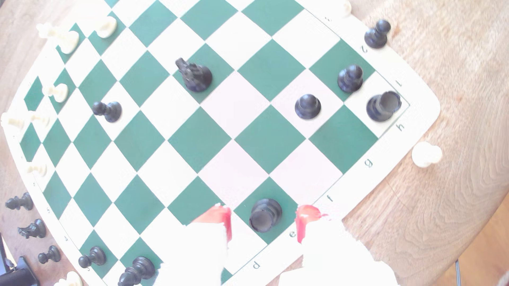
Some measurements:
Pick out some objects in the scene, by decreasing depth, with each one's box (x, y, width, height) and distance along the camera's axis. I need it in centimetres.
1. black chess pawn: [5, 192, 28, 18]; 24.9 cm
2. black chess pawn: [38, 245, 23, 19]; 24.8 cm
3. black chess pawn: [17, 219, 29, 20]; 24.7 cm
4. white chess pawn: [42, 83, 26, 19]; 24.7 cm
5. white chess pawn: [26, 162, 21, 14]; 23.9 cm
6. green white chessboard: [5, 0, 435, 286]; 23.8 cm
7. white chess pawn: [36, 23, 43, 31]; 23.8 cm
8. black chess pawn: [78, 246, 28, 22]; 23.7 cm
9. white chess pawn: [28, 111, 22, 15]; 23.7 cm
10. black chess pawn: [92, 102, 30, 21]; 23.7 cm
11. white chess pawn: [95, 16, 22, 22]; 23.7 cm
12. black chess pawn: [175, 58, 37, 34]; 22.0 cm
13. white chess pawn: [412, 141, 31, 27]; 21.1 cm
14. black chess pawn: [364, 20, 27, 28]; 20.9 cm
15. black chess pawn: [337, 65, 26, 28]; 20.1 cm
16. black chess pawn: [295, 94, 26, 25]; 19.9 cm
17. black chess pawn: [249, 199, 33, 34]; 19.6 cm
18. black chess pawn: [366, 91, 35, 31]; 19.4 cm

